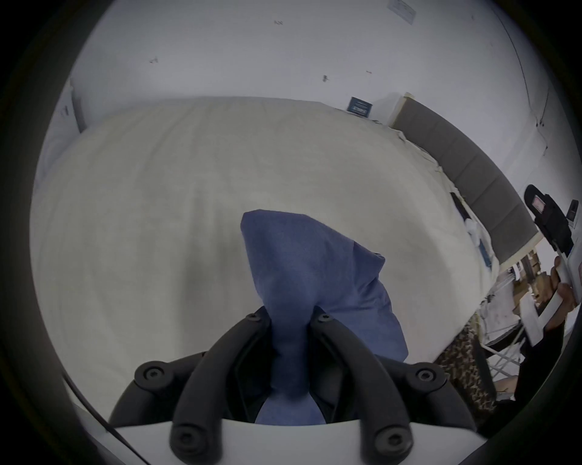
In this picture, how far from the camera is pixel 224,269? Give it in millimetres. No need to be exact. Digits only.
209

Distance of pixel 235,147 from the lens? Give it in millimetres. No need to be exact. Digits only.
355

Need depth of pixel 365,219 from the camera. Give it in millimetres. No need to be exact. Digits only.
322

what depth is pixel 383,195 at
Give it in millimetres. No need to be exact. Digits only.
390

